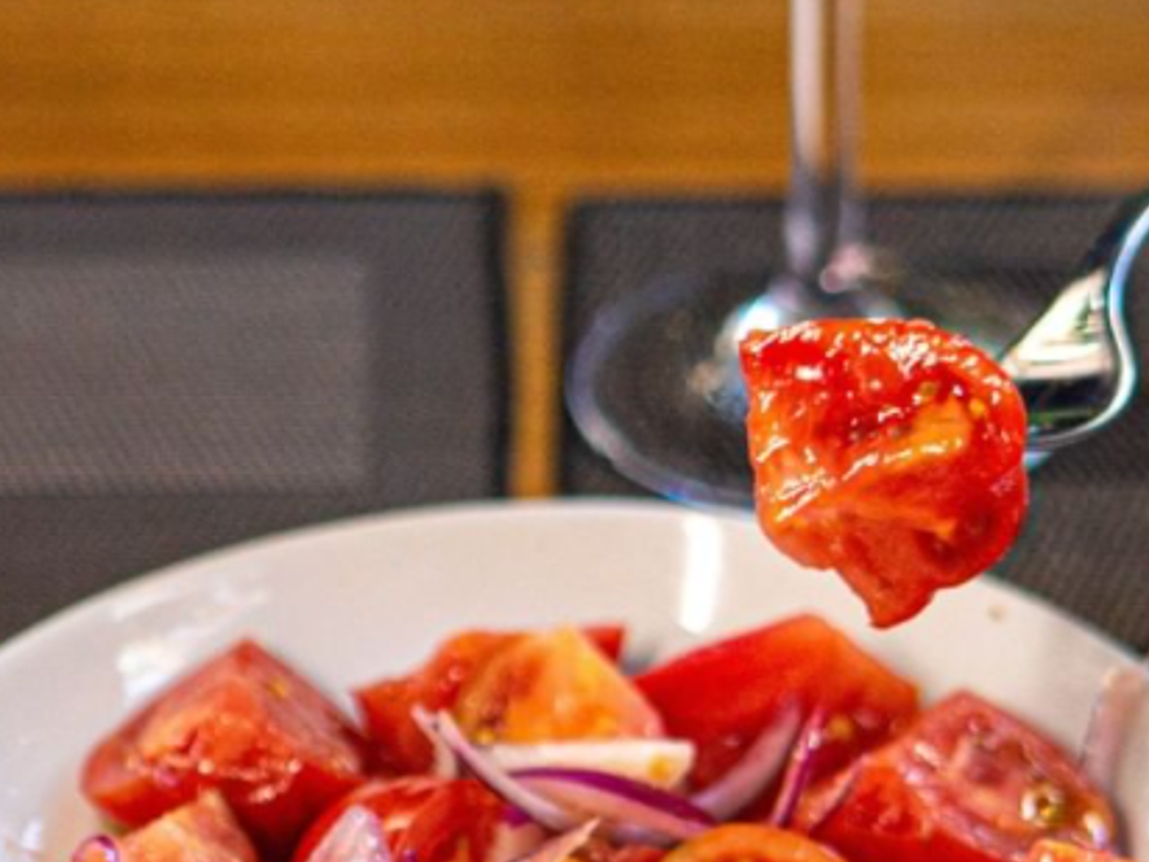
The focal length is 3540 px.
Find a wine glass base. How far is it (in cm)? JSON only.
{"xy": [695, 364], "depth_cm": 64.1}
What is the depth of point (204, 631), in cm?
54.0
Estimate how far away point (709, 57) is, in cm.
73.4
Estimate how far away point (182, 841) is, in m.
0.507
